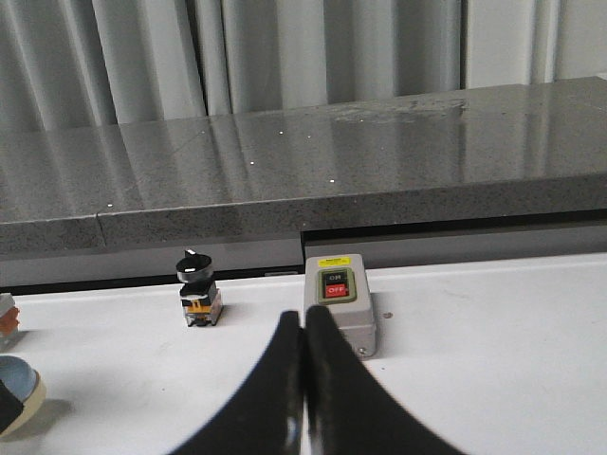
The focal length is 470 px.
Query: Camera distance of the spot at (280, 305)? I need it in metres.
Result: Estimated at 0.487 m.
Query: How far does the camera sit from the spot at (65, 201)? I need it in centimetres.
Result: 58.0 cm, roughly.
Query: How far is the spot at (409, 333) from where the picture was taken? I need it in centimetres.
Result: The spot at (409, 333) sits about 42.1 cm away.
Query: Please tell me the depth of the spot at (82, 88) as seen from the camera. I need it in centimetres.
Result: I'd estimate 111.0 cm.
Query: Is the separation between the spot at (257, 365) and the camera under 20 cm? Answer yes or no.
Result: yes
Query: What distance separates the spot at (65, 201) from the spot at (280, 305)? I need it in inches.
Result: Somewhere around 12.0 in.
